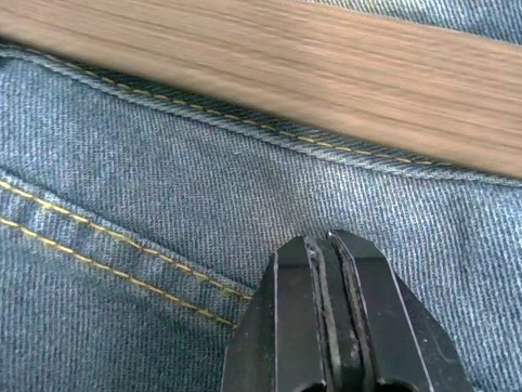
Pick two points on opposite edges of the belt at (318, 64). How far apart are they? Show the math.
Actual size ≈ 2.9 cm
Edges: (304, 121), (333, 7)
Size in pixels = √((333 − 304)² + (121 − 7)²) = 118 px
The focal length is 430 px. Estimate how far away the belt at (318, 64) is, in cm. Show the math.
Depth = focal length × actual size ÷ size in pixels = 430 × 2.9 ÷ 118 = 10.6 cm
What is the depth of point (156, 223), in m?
0.097
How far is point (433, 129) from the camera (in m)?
0.097
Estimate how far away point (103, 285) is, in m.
0.092
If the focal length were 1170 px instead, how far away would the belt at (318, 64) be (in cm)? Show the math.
Depth = focal length × actual size ÷ size in pixels = 1170 × 2.9 ÷ 118 = 28.8 cm
